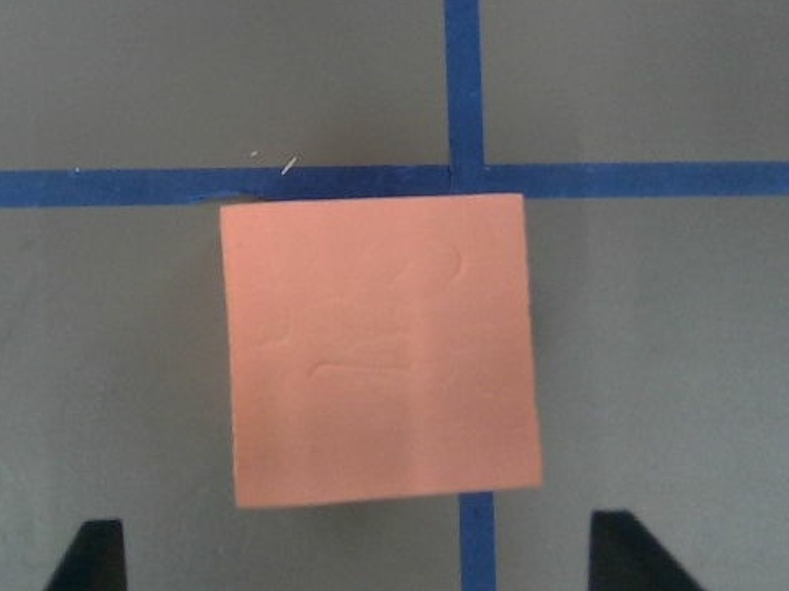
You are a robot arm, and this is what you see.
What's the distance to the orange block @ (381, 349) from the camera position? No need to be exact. ~15 centimeters
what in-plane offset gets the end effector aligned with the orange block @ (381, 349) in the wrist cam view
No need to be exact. right by 1 centimeter, up by 4 centimeters
